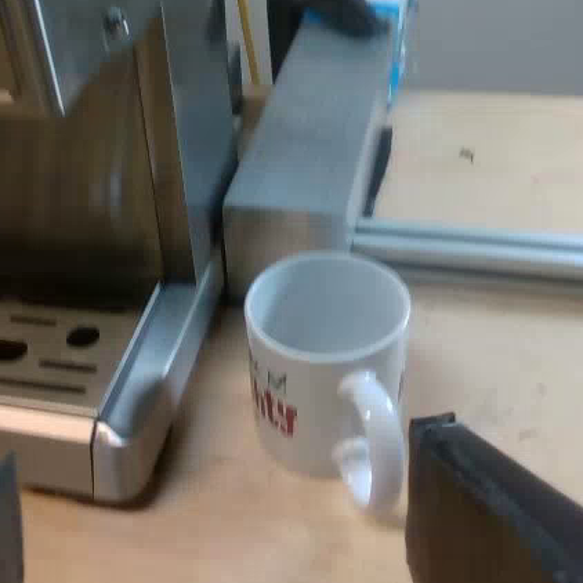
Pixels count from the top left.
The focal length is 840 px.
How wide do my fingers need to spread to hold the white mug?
0.075 m
